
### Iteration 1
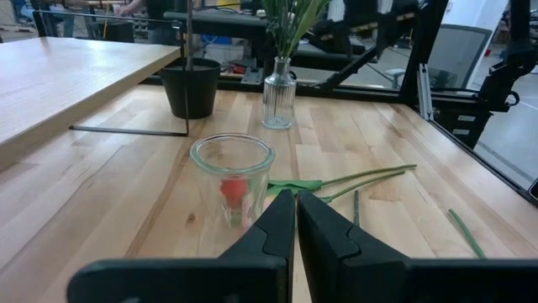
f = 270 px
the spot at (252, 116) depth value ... 55.8 centimetres.

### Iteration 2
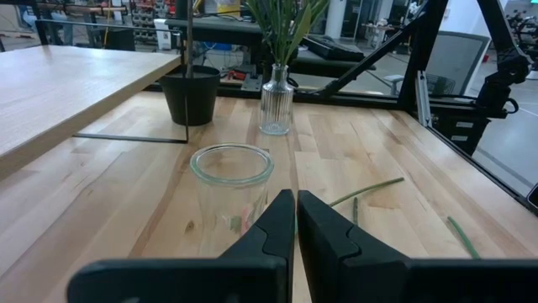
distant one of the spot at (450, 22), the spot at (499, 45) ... The spot at (450, 22).
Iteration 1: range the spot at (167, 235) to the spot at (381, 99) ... 64.1 centimetres.

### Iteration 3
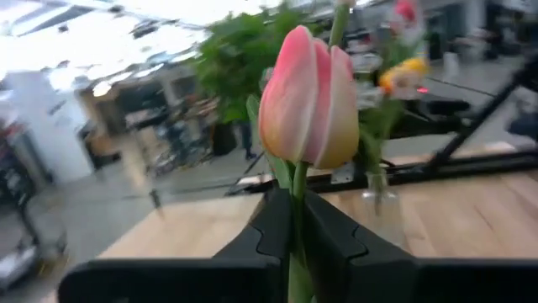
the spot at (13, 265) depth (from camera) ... 193.4 centimetres.
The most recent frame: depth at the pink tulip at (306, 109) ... 9.2 centimetres.
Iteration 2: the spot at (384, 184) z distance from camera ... 39.9 centimetres.

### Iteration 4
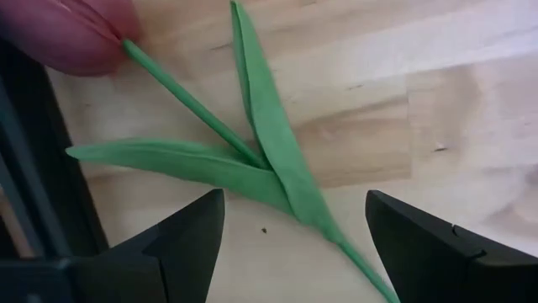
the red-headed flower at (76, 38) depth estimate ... 8.6 centimetres.
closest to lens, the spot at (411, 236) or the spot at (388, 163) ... The spot at (411, 236).
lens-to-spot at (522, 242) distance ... 11.8 centimetres.
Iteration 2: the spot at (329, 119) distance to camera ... 61.0 centimetres.
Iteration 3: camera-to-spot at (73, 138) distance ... 336.4 centimetres.
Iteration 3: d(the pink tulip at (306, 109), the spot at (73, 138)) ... 411.9 centimetres.
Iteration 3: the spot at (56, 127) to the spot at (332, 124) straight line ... 411.8 centimetres.
